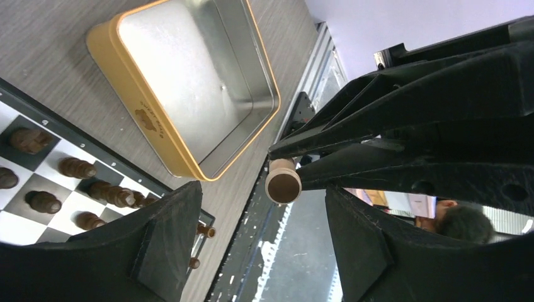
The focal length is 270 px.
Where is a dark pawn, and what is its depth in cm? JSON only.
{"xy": [45, 204], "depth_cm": 20.1}
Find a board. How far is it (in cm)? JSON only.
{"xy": [30, 226], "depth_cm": 20.7}
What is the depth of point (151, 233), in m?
0.09
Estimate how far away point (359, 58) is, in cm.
70.5
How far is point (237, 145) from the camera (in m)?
0.36
